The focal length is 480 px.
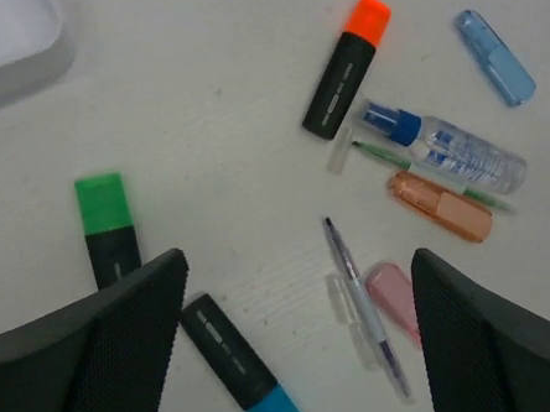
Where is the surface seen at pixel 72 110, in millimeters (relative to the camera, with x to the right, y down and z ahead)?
(-120, -57, 299)

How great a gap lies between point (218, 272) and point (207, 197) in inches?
1.91

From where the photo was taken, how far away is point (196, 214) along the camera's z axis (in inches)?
12.26

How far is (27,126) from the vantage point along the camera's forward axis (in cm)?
29.3

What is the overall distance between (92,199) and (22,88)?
0.252 ft

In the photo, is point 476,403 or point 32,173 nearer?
point 476,403

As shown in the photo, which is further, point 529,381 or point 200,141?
point 200,141

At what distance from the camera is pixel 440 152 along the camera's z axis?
32.7 centimetres

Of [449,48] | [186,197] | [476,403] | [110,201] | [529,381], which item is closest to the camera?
[529,381]

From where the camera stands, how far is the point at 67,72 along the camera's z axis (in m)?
0.300

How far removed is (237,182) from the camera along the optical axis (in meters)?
0.318

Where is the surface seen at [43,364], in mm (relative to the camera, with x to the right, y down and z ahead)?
(-35, 24, 77)

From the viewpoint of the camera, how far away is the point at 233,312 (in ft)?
1.026

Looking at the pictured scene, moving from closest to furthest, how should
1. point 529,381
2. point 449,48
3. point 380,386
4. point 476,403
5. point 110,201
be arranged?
point 529,381 < point 476,403 < point 110,201 < point 380,386 < point 449,48

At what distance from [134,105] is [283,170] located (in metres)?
0.101

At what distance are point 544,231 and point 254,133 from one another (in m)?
0.246

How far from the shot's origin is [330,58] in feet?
1.107

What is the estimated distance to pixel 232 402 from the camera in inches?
12.18

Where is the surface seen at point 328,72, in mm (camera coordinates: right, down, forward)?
(37, -91, 325)

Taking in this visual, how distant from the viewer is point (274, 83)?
0.328m

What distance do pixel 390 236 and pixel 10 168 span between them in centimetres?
24.3

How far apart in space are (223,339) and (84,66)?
186 millimetres

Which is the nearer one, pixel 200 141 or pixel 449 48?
pixel 200 141
